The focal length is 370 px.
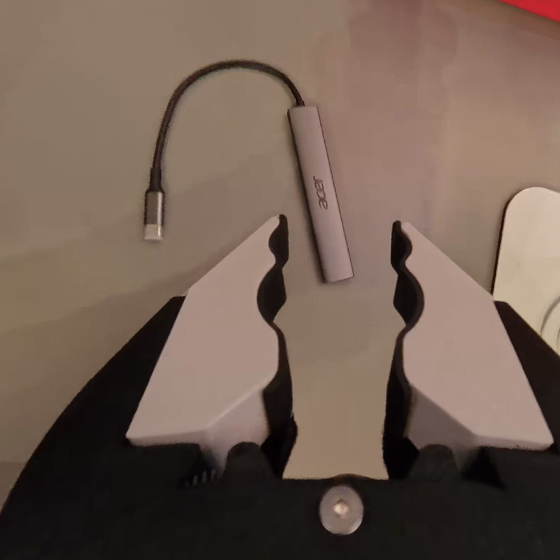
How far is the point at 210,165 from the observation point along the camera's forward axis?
25.0cm

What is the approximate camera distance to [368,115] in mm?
254

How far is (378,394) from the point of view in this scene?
0.810 ft

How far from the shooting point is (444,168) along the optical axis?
0.254m

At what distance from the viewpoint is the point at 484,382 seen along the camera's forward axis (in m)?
0.067

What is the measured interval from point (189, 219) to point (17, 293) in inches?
4.11

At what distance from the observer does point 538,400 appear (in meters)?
0.063

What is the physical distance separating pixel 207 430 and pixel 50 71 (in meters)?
0.272

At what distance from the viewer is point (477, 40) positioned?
0.258 metres

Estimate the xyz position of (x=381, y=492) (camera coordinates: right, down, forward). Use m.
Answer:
(0.015, 0.030, 0.051)

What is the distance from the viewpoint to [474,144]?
255mm

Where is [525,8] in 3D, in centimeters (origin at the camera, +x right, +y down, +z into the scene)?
(20.1, -22.2, 25.6)

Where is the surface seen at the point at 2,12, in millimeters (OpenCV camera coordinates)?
(-167, -166, 249)

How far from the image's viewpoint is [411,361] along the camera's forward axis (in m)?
0.073

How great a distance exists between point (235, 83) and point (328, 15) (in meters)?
0.088
